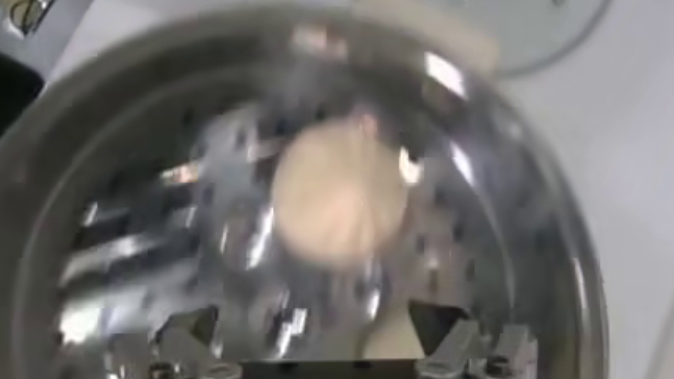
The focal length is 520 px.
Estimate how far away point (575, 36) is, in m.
0.48
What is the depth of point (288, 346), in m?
0.29
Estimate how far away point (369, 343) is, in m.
0.29
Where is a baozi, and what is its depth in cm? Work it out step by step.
Pixel: (335, 195)
Edges: (315, 127), (360, 264)
Size in the image = sqrt((360 - 315)^2 + (264 - 127)^2) = 144 px
Real size ≈ 7.7 cm
Depth = focal length * real size / size in the image = 520 * 7.7 / 144 = 27.8 cm
